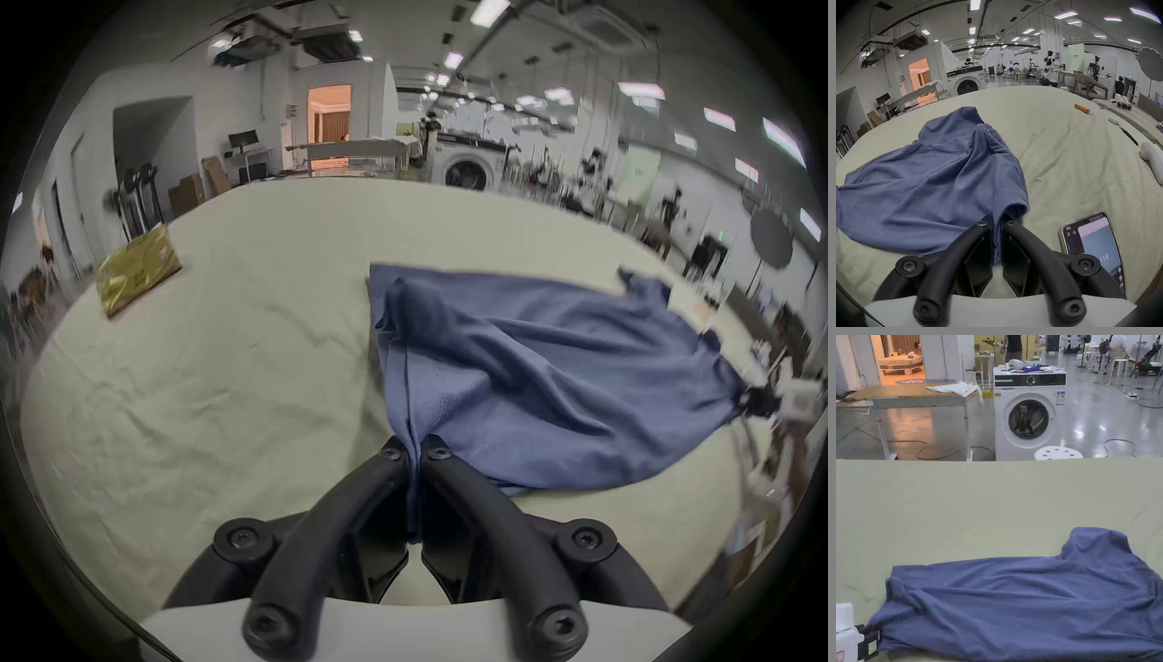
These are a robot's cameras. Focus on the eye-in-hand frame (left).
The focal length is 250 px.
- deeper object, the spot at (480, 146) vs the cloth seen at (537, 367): the spot at (480, 146)
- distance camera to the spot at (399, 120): 519.6 centimeters
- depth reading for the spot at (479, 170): 171.7 centimeters
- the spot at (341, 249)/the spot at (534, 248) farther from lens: the spot at (534, 248)
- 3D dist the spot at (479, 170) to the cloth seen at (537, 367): 214.0 centimeters
